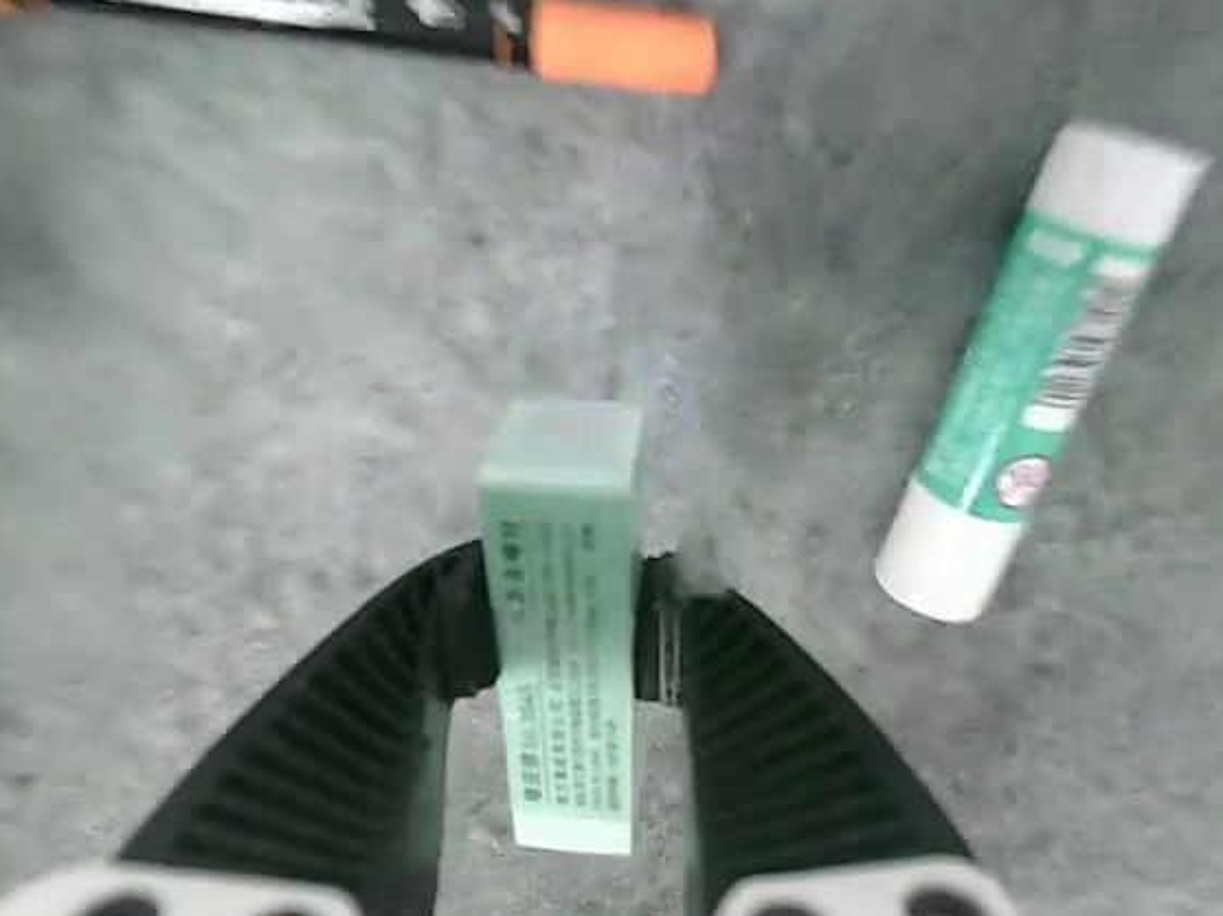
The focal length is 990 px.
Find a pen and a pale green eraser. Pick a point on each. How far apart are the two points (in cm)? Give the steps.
Pen: pixel (352, 3), depth ≈ 14.2 cm
Pale green eraser: pixel (563, 649), depth ≈ 12.4 cm
Difference in the image plane ≈ 9.4 cm
Depth difference = 14.2 − 12.4 = 1.8 cm
Distance = √(difference in the image plane² + depth difference²) = √(9.4² + 1.8²) = 9.6 cm
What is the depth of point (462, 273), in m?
0.164
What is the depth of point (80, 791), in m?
0.207
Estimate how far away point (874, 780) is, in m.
0.089
